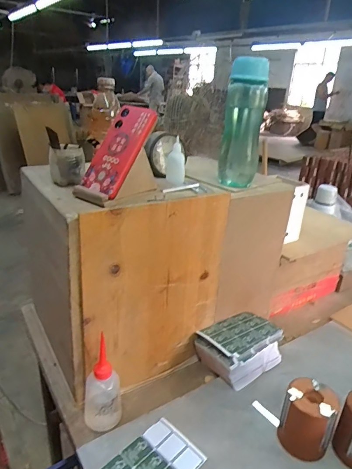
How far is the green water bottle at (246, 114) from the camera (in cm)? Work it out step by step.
Opposite edges: (253, 56), (233, 188)
Physical size ≈ 25.9 cm
Size in pixels = √((253 − 233)² + (188 − 56)²) = 134 px
Focal length ≈ 350 px
Depth = focal length × physical size / size in pixels = 350 × 25.9 / 134 = 67.6 cm
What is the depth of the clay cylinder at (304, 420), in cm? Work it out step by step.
Opposite edges: (317, 381), (297, 459)
Physical size ≈ 13.1 cm
Size in pixels = √((317 − 297)² + (459 − 381)²) = 81 px
Depth = focal length × physical size / size in pixels = 350 × 13.1 / 81 = 56.6 cm
